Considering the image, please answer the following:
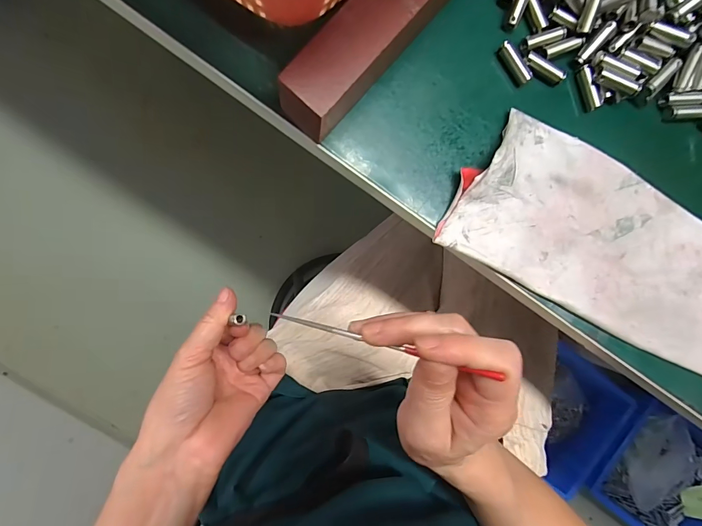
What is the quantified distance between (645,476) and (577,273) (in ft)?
3.550

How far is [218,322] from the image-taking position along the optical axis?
0.806 ft

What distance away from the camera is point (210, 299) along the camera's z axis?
43.09 inches

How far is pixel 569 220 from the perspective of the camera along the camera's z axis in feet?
0.685

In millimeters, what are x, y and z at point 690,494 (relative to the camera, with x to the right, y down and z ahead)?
(922, 630, 1007)

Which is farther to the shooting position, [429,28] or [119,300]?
[119,300]

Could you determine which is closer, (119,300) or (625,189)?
(625,189)

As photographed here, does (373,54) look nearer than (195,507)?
Yes

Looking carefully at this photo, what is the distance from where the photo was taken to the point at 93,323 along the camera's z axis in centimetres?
101.7

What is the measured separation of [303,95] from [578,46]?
16.3 centimetres

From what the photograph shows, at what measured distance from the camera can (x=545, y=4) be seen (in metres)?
0.206

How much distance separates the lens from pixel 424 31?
0.205 m

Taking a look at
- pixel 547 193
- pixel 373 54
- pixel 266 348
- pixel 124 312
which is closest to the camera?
pixel 373 54

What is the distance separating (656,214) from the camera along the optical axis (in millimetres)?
213

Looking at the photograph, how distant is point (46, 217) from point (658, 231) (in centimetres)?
123.5

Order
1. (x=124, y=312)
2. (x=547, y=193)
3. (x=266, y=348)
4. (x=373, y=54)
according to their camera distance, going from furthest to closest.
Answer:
(x=124, y=312), (x=266, y=348), (x=547, y=193), (x=373, y=54)

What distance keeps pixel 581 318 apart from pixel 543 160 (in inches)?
3.57

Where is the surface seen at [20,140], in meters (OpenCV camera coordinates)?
(-0.831, -0.308, 0.933)

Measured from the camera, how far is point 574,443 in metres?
0.972

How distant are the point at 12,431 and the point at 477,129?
1.125 meters

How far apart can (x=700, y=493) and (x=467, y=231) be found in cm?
133.2

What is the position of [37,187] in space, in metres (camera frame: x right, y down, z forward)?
(-0.811, -0.195, 0.959)

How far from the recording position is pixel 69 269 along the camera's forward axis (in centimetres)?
100.3
